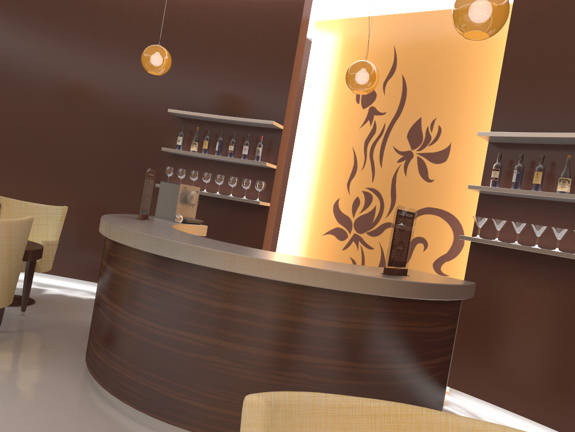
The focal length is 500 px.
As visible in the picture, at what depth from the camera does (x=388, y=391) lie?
2.86 meters

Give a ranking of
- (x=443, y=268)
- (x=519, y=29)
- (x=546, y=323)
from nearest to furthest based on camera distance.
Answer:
(x=546, y=323), (x=519, y=29), (x=443, y=268)

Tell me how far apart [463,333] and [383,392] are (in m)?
1.73

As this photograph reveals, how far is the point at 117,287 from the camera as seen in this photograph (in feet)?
10.2

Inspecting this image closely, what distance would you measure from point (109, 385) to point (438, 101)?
4220mm

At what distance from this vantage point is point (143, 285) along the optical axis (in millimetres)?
2936

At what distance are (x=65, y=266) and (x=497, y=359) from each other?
4.89 m

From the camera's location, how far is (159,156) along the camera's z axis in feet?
19.6

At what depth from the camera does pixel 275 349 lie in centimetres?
268

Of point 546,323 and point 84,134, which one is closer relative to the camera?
point 546,323

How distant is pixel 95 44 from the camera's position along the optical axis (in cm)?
604

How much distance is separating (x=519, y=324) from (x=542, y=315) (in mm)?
192

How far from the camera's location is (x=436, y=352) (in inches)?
122

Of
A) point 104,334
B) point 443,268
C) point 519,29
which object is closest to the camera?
point 104,334

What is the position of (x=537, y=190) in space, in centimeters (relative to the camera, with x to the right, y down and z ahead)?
(192, -19, 384)

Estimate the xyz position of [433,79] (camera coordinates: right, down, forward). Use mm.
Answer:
(1589, -1486, 5411)

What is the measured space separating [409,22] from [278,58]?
1534 mm

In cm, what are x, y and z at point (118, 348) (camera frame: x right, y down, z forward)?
(-103, 81, 303)

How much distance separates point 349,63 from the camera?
6022 mm

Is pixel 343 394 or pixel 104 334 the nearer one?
pixel 343 394

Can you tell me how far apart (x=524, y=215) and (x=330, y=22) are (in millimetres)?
3537

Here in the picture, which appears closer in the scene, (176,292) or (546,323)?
(176,292)

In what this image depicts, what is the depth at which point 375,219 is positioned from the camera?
18.5 ft
